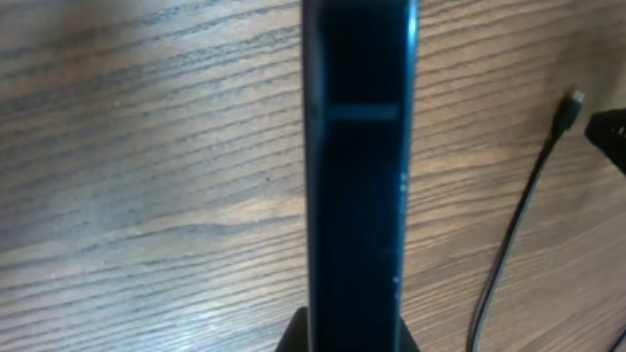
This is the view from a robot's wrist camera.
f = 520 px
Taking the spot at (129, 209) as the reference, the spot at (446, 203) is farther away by 80 mm.
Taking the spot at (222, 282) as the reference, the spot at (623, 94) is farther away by 95 mm.
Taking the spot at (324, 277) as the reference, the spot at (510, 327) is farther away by 321 mm.
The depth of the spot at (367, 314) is 63 mm.
